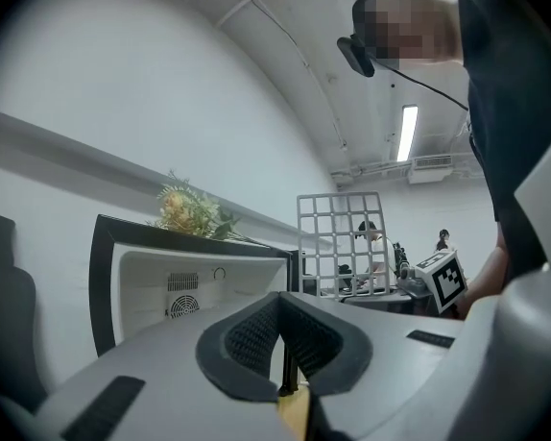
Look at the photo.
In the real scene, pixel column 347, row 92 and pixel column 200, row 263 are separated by 2.35 metres, point to point.
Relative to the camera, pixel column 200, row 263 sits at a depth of 0.38 metres.
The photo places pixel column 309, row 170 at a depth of 1.93 metres.
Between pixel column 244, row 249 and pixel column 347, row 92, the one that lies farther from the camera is pixel column 347, row 92.
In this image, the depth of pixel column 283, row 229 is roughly 1.42 metres.
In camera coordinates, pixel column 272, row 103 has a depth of 1.27 metres.
